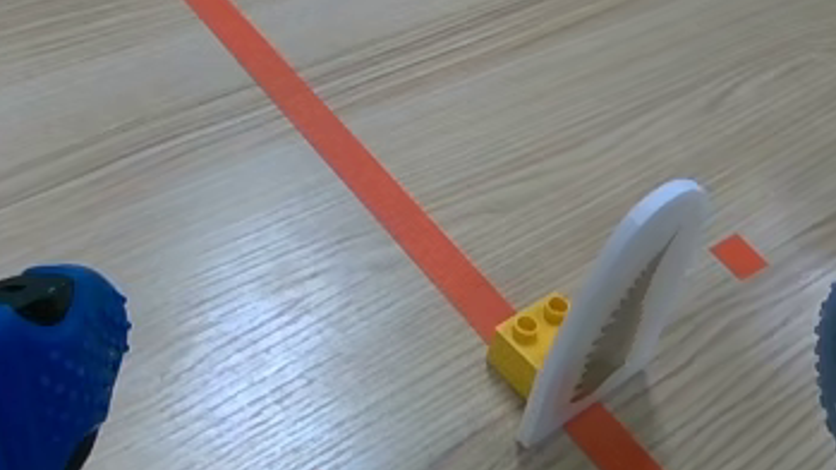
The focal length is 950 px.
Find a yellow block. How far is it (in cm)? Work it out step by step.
Pixel: (521, 344)
Endpoints: (504, 378), (541, 300)
Span in pixels = sqrt((541 - 504)^2 + (378 - 300)^2) = 86 px
Physical span ≈ 3.2 cm
Depth = focal length * physical span / span in pixels = 950 * 3.2 / 86 = 35.3 cm
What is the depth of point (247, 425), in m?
0.323
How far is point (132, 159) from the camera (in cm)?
39.5
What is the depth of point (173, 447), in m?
0.315
